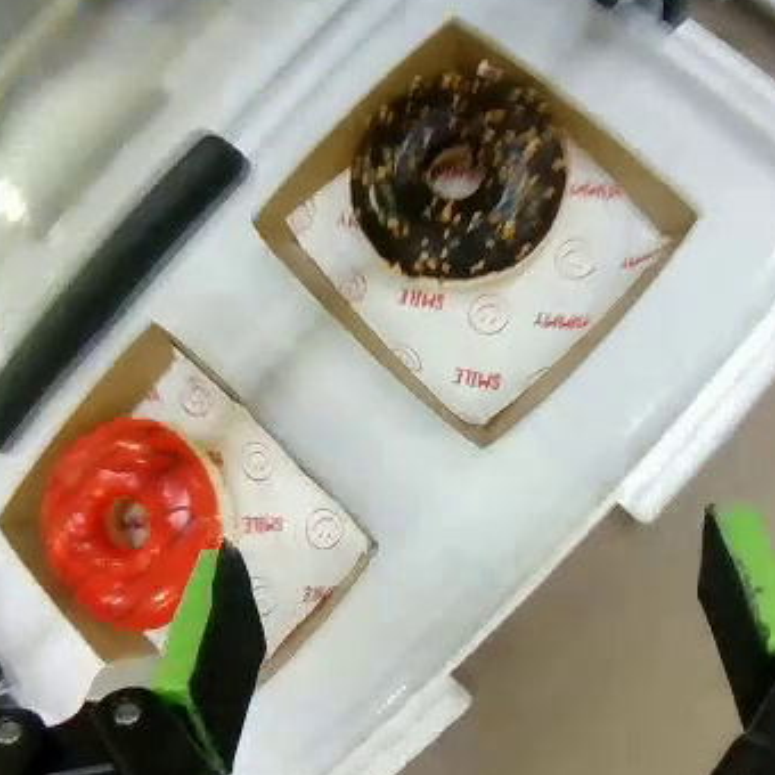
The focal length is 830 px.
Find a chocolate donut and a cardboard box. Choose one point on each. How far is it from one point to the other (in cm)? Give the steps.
Chocolate donut: pixel (484, 121), depth ≈ 33.5 cm
Cardboard box: pixel (454, 49), depth ≈ 35.4 cm
Offset in the image plane ≈ 3.9 cm
Depth offset = 35.4 − 33.5 = 1.9 cm
Total distance = √(offset in the image plane² + depth offset²) = √(3.9² + 1.9²) = 4.3 cm
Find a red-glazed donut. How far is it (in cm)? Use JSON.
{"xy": [128, 509], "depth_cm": 34.5}
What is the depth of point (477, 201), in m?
0.333
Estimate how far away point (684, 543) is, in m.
0.324
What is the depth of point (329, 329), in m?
0.364
